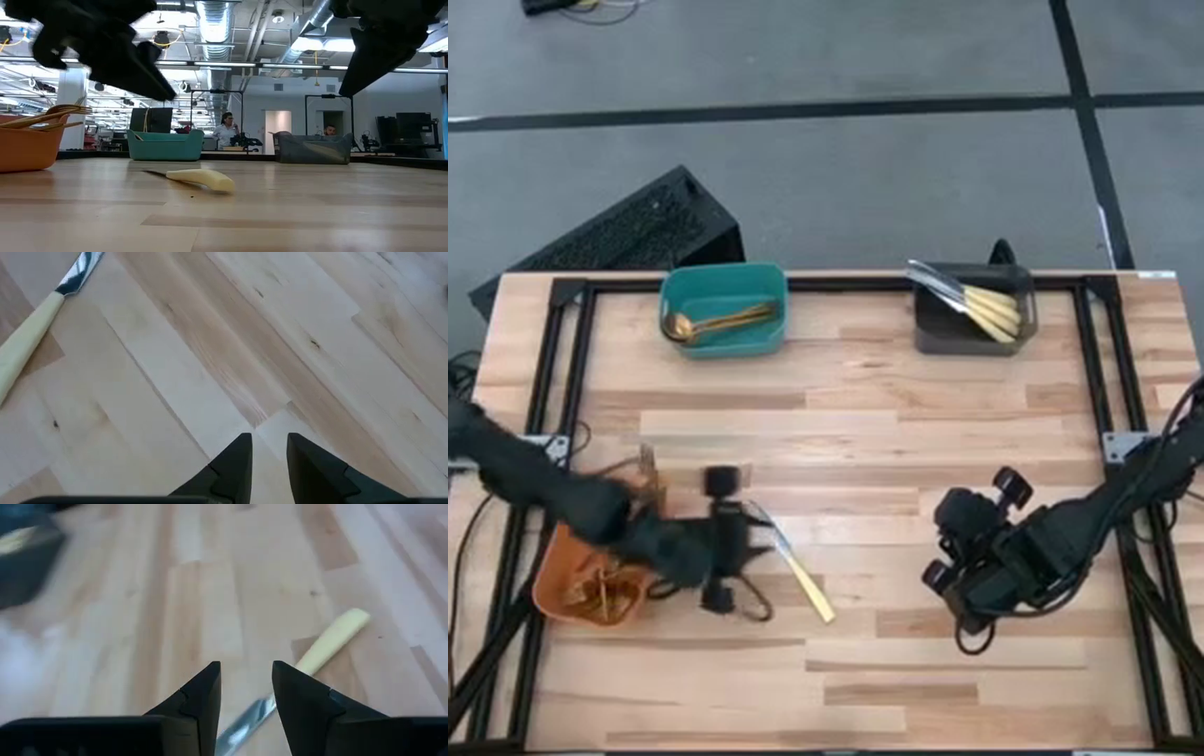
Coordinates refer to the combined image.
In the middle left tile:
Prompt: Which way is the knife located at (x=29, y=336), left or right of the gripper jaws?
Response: Left.

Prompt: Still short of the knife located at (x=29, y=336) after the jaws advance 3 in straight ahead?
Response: Yes.

